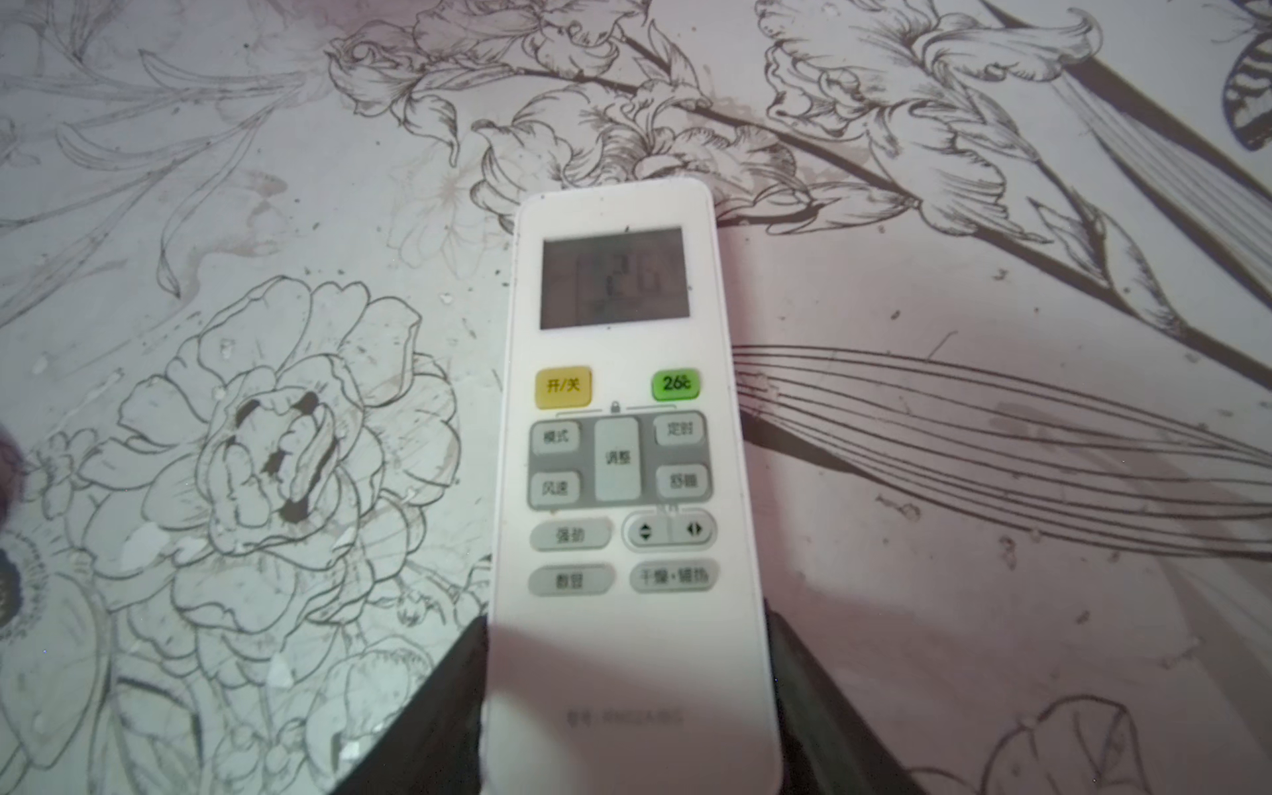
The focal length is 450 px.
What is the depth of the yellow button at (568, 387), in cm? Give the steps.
Real span ≈ 1.3 cm
Edges: (535, 389), (592, 386)
Apparent span = √((592 − 535)² + (389 − 386)²) = 57 px
Depth = focal length × real span / apparent span = 450 × 1.3 / 57 = 10.3 cm
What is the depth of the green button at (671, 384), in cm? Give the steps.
Real span ≈ 1.1 cm
Edges: (651, 386), (700, 382)
Apparent span = √((700 − 651)² + (386 − 382)²) = 49 px
Depth = focal length × real span / apparent span = 450 × 1.1 / 49 = 10.1 cm
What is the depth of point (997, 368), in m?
0.11
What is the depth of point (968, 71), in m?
0.15
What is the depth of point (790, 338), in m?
0.12
